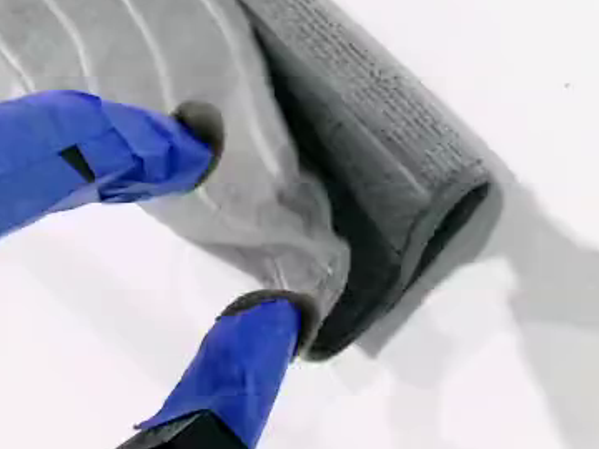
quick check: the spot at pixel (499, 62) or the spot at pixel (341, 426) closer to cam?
spot at pixel (499, 62)
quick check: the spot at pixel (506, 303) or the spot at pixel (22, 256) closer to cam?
spot at pixel (506, 303)
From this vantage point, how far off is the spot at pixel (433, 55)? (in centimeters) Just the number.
21.0
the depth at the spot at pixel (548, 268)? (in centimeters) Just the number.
20.5
